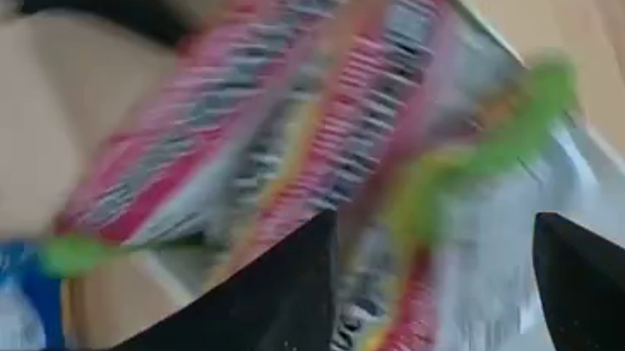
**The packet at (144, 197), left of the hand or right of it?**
Left.

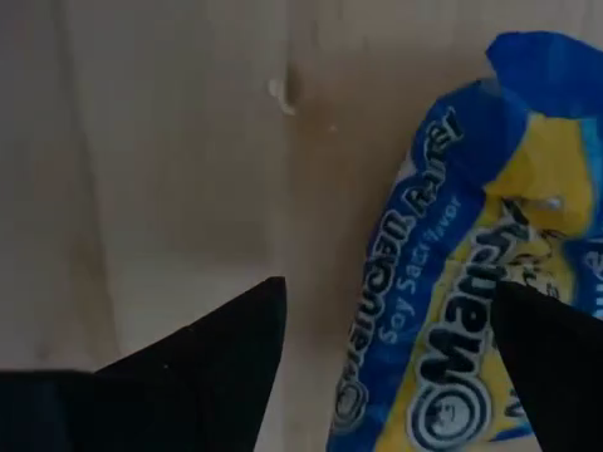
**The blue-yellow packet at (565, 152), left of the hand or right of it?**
Right.

